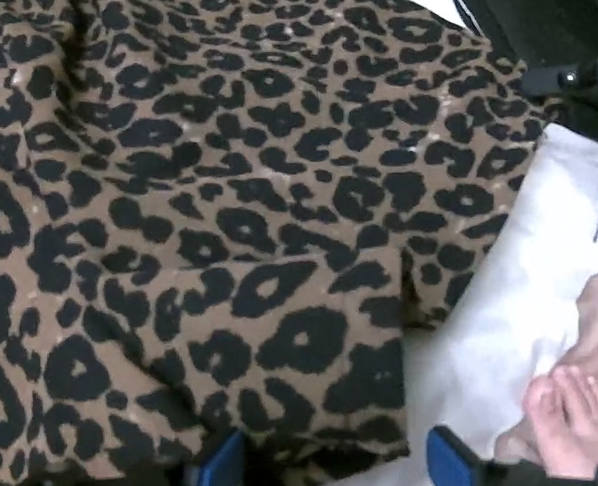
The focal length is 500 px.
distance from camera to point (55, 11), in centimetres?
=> It's about 25 cm away.
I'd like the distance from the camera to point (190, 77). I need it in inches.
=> That's 10 in.
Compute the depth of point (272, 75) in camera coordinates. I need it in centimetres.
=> Approximately 28 cm.
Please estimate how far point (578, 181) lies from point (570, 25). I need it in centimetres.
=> Estimated: 22 cm.
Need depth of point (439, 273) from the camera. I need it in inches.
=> 9 in or so.
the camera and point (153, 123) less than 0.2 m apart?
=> no
